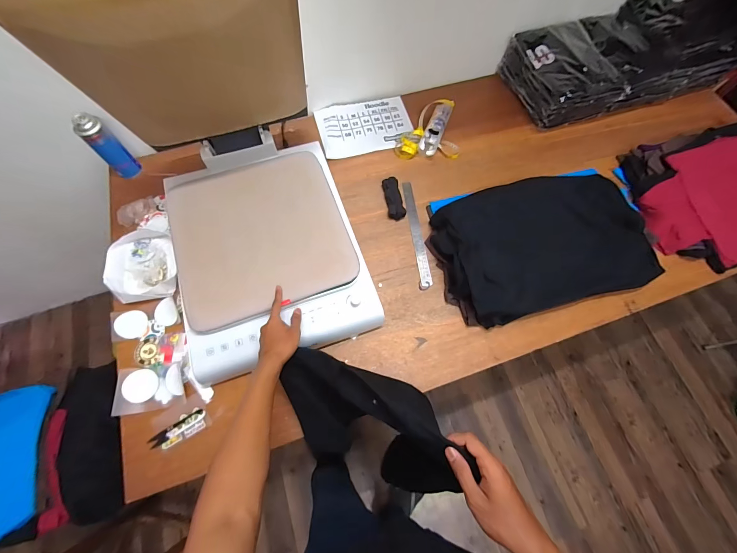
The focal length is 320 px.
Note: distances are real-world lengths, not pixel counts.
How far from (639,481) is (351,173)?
1775mm

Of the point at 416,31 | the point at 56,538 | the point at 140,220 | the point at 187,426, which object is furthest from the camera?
the point at 56,538

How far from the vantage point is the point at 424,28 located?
3.720 ft

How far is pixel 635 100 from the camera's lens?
103.2cm

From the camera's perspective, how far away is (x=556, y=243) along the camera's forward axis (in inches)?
32.06

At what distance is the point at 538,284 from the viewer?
0.796 metres

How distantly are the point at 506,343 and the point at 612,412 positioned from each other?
1153mm

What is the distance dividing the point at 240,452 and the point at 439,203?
74.3cm

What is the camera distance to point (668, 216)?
0.856m

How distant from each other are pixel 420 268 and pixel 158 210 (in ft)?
2.475

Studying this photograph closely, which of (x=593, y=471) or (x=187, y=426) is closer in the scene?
(x=187, y=426)

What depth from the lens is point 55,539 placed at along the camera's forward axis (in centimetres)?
128.5

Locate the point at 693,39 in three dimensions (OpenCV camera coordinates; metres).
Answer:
(1.048, -0.765, 1.017)

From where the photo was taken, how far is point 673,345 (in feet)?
5.205

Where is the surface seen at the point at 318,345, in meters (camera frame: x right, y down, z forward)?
(-0.114, 0.158, 0.718)

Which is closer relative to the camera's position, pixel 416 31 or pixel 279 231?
pixel 279 231

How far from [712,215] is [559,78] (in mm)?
663

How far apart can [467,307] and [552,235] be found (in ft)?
0.972

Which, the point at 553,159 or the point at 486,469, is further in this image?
the point at 553,159

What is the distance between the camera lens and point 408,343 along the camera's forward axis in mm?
765

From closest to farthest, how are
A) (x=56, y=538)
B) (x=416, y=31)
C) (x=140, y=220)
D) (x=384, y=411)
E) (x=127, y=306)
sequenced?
(x=384, y=411), (x=127, y=306), (x=140, y=220), (x=416, y=31), (x=56, y=538)

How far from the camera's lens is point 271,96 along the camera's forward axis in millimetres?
753

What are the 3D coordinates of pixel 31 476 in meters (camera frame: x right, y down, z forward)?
(-0.820, 0.487, 0.765)
